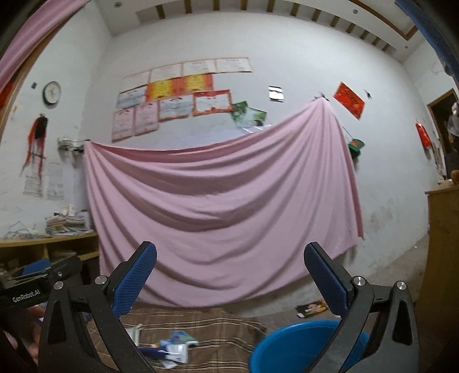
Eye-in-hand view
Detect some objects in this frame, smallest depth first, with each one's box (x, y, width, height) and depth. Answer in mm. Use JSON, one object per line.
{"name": "pink sheet", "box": [84, 98, 279, 209], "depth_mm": 990}
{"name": "green hat", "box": [348, 139, 17, 20], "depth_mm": 1010}
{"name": "certificate", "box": [112, 108, 23, 34], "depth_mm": 1099}
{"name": "certificate", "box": [134, 101, 25, 34], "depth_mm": 1110}
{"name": "certificate", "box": [159, 95, 34, 26], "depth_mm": 1125}
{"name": "certificate", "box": [116, 86, 31, 23], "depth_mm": 1132}
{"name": "certificate", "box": [193, 90, 40, 26], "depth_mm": 1134}
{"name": "certificate", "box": [146, 78, 36, 23], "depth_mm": 1143}
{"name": "certificate", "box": [178, 74, 36, 21], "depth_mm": 1154}
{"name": "certificate", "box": [120, 71, 30, 21], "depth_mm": 1155}
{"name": "certificate", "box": [150, 63, 32, 20], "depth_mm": 1168}
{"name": "certificate", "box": [182, 59, 35, 17], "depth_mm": 1176}
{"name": "certificate", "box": [216, 58, 36, 15], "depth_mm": 1187}

